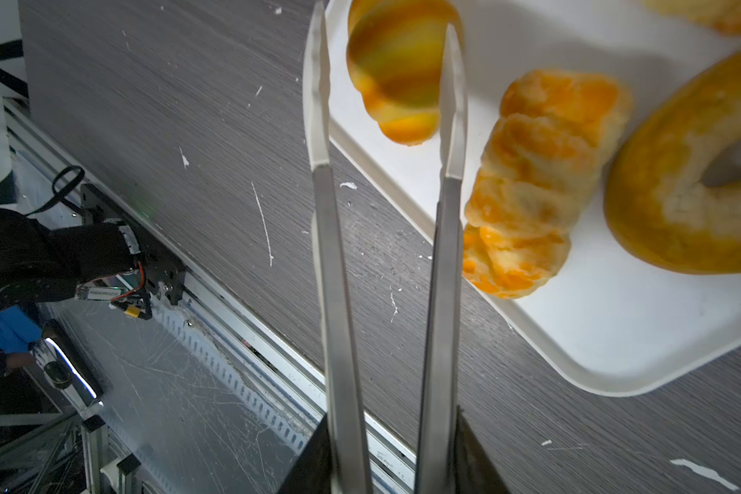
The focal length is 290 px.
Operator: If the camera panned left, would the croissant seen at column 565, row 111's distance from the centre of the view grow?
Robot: yes
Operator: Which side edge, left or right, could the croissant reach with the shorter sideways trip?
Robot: right
